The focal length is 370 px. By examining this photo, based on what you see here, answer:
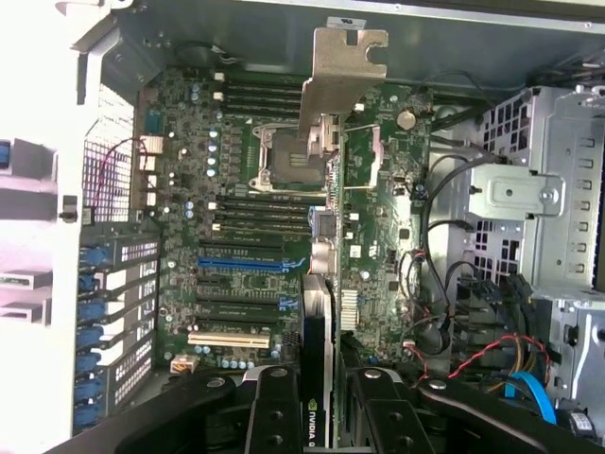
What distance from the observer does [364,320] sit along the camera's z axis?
1.342ft

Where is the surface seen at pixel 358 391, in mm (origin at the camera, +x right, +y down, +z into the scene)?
(15, 42, 98)

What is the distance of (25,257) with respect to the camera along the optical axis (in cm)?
41.1

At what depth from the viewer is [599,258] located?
0.334 meters

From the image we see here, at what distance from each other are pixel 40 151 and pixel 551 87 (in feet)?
1.712

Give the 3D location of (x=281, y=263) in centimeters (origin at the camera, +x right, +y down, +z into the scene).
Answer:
(-2.2, 3.4, 40.0)

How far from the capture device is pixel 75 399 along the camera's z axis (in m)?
0.258

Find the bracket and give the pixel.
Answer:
(339, 72)

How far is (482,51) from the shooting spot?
0.312 m

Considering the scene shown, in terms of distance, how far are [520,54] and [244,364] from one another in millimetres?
392

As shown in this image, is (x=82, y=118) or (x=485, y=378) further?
(x=485, y=378)

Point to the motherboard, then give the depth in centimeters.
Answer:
(377, 209), 40.4 centimeters

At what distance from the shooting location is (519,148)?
34.7 centimetres

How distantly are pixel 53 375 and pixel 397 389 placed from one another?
9.91 inches

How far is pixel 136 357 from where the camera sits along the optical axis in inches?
13.90

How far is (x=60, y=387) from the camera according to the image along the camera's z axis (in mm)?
251

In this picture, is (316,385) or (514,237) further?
(514,237)

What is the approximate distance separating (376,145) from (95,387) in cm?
31.3

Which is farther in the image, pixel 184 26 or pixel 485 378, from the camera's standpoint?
pixel 485 378
